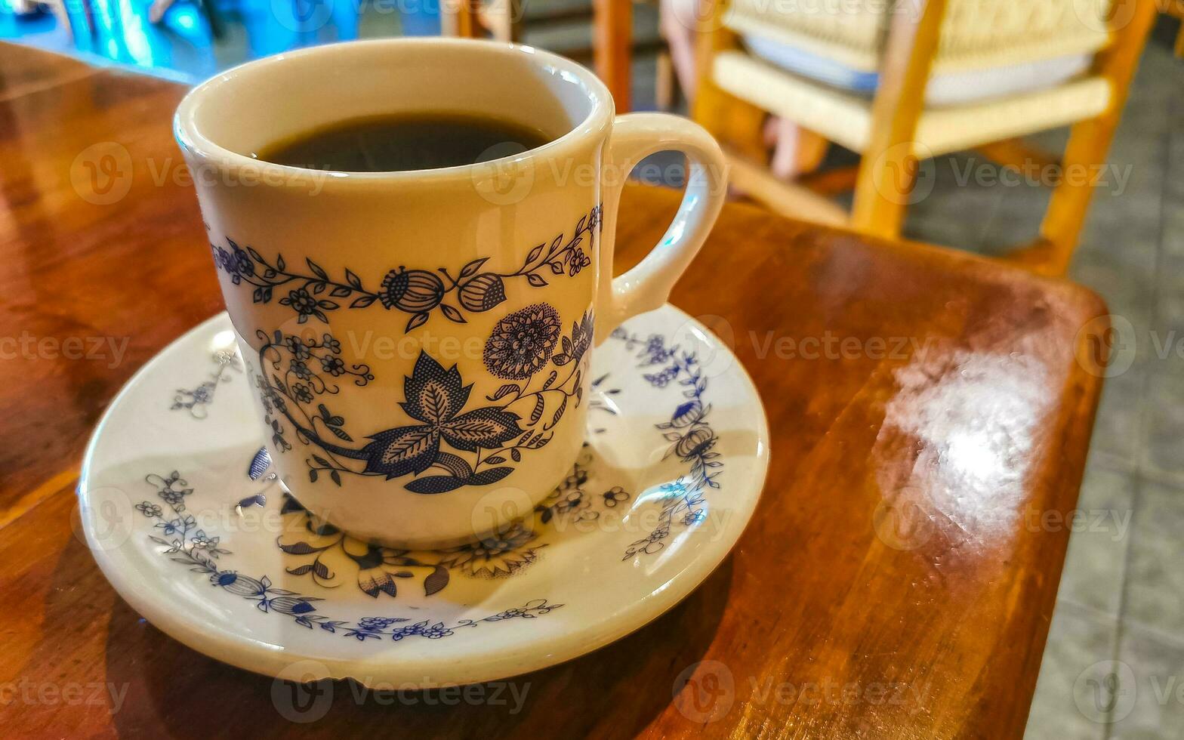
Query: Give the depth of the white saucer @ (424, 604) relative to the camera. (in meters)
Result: About 0.210 m from the camera.
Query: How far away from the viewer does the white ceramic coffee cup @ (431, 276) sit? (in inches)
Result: Approximately 7.6 in.
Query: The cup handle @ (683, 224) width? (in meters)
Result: Approximately 0.024 m.
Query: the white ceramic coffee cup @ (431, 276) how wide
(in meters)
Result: 0.085 m or so.
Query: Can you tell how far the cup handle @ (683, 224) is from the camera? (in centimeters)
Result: I'd estimate 25.3 cm.
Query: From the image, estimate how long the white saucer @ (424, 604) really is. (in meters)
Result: Around 0.132 m long.
